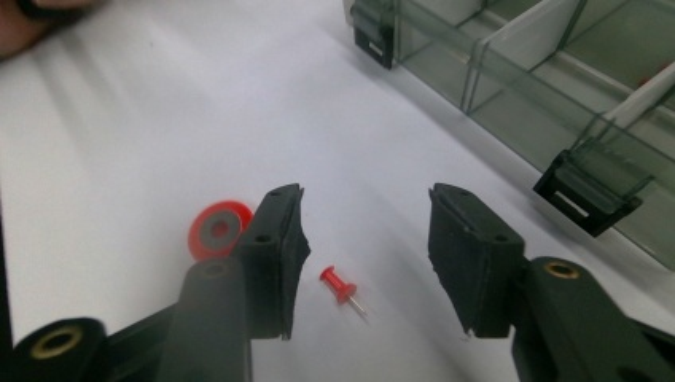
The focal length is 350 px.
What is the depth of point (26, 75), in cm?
23.5
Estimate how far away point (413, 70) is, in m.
0.175
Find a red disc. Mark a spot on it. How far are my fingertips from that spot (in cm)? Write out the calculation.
Where the fingertips would meet: at (364, 210), depth: about 11.2 cm
Red disc: at (222, 222), depth: about 14.5 cm
Forward = object depth - fingertip depth = 14.5 - 11.2 = 3.3 cm
Right of the fingertips: about -5.7 cm
Down from the fingertips: about 0.7 cm
Distance = sqrt(forward^2 + right^2 + down^2) = sqrt(3.3^2 + (-5.7)^2 + 0.7^2) = 6.6 cm
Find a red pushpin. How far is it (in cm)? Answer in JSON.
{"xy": [343, 290], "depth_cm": 13.0}
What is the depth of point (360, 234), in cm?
14.2
